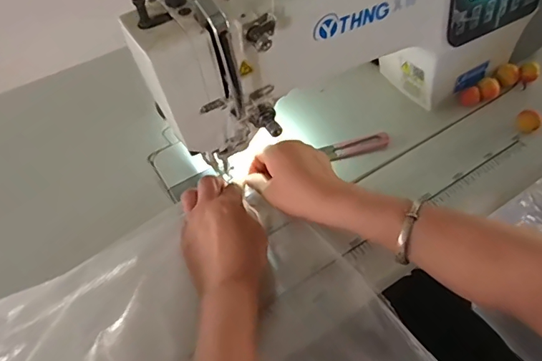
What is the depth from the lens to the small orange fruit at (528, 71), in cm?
64.3
